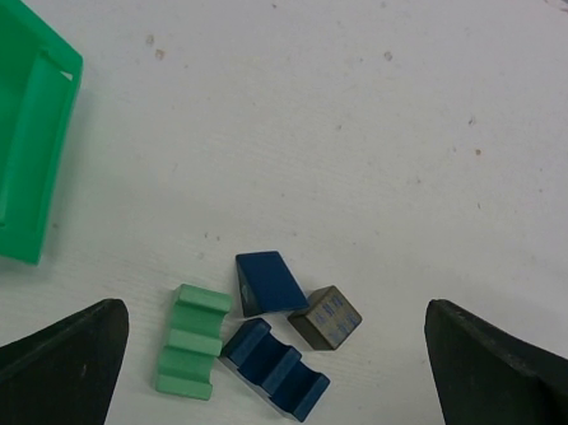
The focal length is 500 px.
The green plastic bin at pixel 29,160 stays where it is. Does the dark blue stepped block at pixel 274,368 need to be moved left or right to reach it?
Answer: left
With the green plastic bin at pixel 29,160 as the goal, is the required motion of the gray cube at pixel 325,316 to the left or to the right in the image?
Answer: left
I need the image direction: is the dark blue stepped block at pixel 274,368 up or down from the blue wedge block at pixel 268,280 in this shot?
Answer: down
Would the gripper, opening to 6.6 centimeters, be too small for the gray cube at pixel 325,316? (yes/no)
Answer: No
